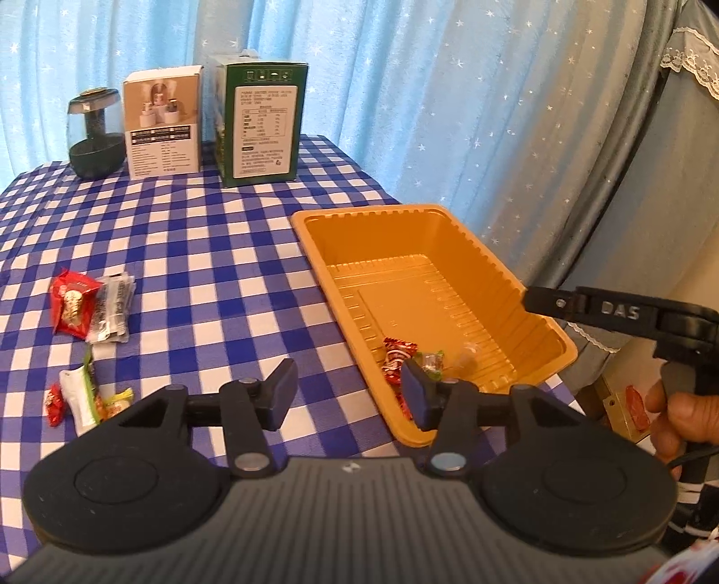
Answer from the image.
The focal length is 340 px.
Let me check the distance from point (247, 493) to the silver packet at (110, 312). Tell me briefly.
They're about 0.306 meters apart.
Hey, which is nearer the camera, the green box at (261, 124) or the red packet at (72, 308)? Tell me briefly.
I'd say the red packet.
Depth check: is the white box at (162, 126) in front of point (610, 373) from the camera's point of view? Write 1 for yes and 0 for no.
1
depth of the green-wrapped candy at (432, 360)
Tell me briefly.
It's roughly 0.303 meters from the lens.
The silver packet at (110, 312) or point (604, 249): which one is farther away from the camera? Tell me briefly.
I think point (604, 249).
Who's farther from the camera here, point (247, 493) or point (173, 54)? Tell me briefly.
Point (173, 54), I'd say.
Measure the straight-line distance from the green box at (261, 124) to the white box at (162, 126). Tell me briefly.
Somewhere around 0.181 meters.
